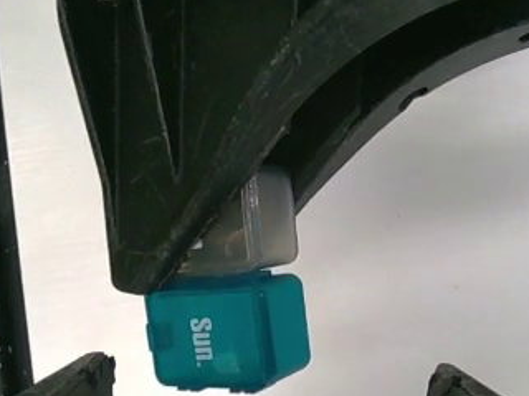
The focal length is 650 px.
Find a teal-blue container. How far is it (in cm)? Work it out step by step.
Pixel: (233, 330)
Edges: (150, 342), (306, 326)
Size in pixels = sqrt((306 - 150)^2 + (342 - 326)^2) = 157 px
True size ≈ 4.1 cm
Distance = focal length * true size / size in pixels = 650 * 4.1 / 157 = 17.0 cm
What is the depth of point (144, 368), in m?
0.386
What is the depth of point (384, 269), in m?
0.380
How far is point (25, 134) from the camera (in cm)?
40.3
